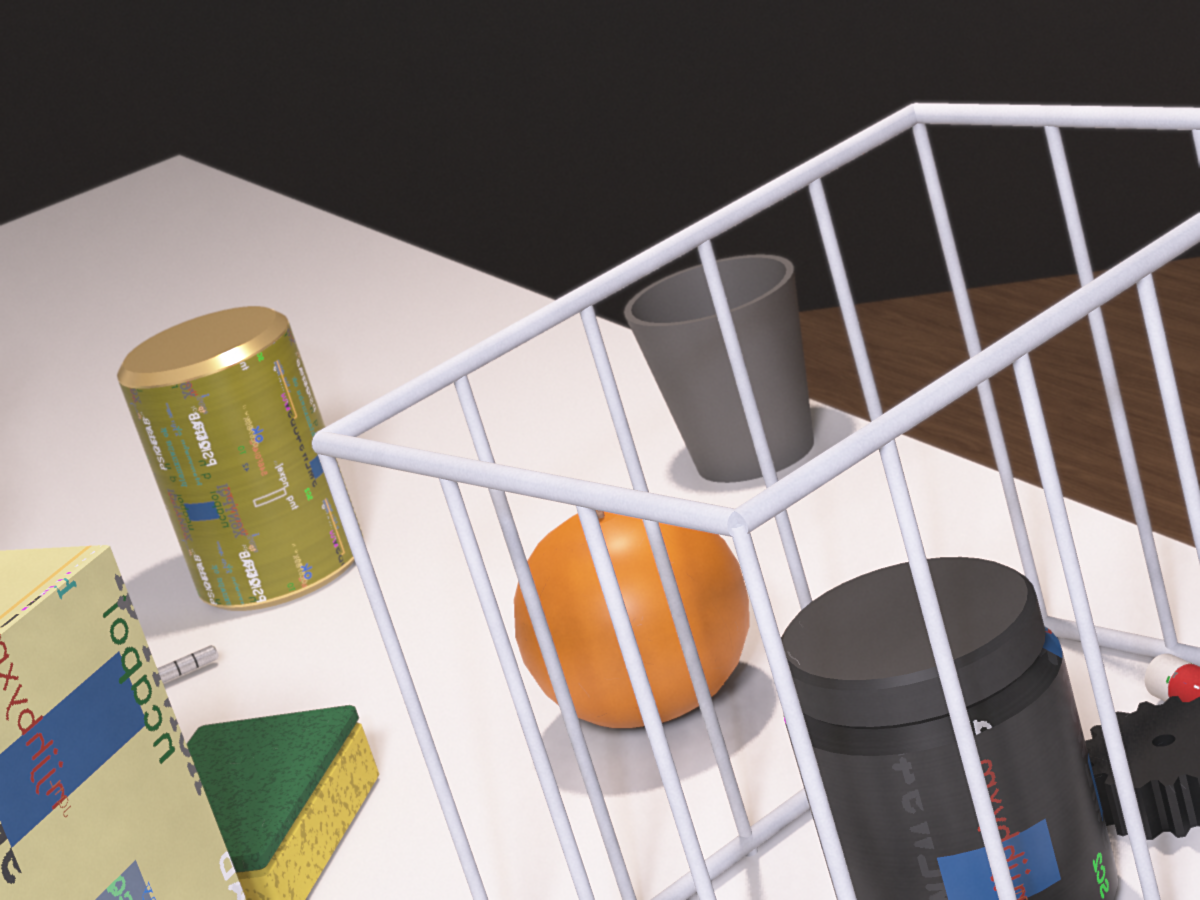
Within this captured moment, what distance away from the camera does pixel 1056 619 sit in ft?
2.986

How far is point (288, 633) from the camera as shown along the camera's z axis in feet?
3.618

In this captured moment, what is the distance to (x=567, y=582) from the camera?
0.906 metres

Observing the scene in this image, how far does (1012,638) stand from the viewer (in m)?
0.713

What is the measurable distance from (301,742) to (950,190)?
8.378 feet

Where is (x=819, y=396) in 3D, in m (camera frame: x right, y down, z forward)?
(0.261, -0.064, 3.250)

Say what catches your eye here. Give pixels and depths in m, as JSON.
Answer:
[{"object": "jar", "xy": [913, 746], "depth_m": 0.711}, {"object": "sponge", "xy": [284, 793], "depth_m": 0.902}]

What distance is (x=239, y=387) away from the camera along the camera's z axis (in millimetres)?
1098

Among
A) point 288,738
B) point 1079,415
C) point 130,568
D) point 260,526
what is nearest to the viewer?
point 288,738

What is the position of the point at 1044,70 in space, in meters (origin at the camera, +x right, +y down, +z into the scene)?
(0.534, -0.456, 3.283)

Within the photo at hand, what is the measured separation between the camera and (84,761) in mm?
771

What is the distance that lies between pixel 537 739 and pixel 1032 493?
0.367 meters

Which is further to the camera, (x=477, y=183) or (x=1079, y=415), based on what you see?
(x=477, y=183)

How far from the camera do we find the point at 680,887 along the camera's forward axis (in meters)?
0.822

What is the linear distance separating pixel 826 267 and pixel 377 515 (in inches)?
92.63

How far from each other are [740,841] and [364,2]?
2.844 m

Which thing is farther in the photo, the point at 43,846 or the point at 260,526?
the point at 260,526

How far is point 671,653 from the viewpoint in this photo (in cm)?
90.0
